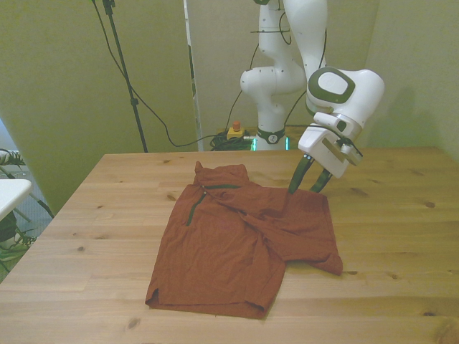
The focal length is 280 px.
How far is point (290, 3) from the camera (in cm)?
71.6
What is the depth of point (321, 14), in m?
0.711
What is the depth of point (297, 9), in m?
0.707
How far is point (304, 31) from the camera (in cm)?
74.3
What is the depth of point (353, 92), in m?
0.660
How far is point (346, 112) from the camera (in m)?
0.661
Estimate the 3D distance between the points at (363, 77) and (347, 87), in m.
0.049
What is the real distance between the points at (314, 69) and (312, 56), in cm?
3.5
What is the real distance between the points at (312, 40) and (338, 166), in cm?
35.6
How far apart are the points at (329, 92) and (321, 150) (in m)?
0.141
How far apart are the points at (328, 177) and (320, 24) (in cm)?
40.2
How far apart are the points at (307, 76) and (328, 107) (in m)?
0.153
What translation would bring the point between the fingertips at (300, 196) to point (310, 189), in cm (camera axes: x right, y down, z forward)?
3.6, -1.5, 3.0
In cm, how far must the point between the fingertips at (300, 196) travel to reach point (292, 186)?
5.0
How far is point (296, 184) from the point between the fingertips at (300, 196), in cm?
5.5
